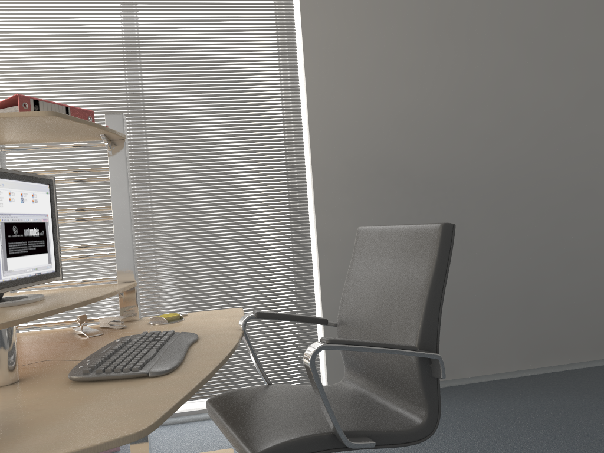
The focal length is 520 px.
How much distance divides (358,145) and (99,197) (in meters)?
1.53

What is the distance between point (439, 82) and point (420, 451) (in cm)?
213

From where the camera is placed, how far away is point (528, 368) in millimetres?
3351

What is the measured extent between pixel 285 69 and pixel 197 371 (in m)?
2.28

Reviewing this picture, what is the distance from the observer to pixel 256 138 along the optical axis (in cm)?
311

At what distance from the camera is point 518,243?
11.0 ft

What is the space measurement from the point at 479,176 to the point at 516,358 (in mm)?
1186

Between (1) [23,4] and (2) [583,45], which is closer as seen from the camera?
(1) [23,4]

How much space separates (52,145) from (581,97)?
3.17 meters

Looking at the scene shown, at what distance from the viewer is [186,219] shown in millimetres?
3041

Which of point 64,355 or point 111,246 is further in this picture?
point 111,246

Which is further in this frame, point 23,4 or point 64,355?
point 23,4

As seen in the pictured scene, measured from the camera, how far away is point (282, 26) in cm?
315

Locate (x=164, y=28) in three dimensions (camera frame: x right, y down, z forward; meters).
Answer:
(-0.79, -1.15, 3.02)

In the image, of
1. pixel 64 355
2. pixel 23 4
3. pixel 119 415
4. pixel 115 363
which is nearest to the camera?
pixel 119 415

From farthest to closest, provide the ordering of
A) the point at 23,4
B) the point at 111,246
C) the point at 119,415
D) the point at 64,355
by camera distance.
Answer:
1. the point at 23,4
2. the point at 111,246
3. the point at 64,355
4. the point at 119,415

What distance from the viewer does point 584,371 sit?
3322 mm

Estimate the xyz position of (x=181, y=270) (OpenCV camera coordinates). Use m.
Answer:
(-0.70, 0.26, 3.04)

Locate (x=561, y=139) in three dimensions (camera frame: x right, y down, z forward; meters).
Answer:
(1.69, -0.57, 3.40)

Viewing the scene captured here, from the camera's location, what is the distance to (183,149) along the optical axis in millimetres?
3047

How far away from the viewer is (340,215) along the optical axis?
313 cm

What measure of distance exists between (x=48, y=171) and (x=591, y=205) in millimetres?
3215

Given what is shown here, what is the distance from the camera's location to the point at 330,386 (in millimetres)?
1841
